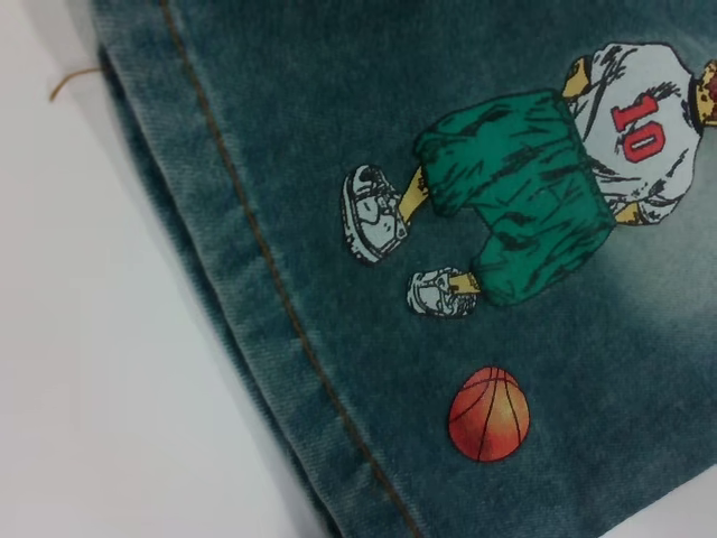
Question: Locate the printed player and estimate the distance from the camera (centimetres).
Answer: (538, 191), 21 cm

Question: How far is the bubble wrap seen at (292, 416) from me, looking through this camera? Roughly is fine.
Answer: I can't tell, because I don't see any bubble wrap.

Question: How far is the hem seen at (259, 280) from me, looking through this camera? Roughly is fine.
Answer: 17 cm

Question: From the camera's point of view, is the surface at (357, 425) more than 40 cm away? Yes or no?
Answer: no

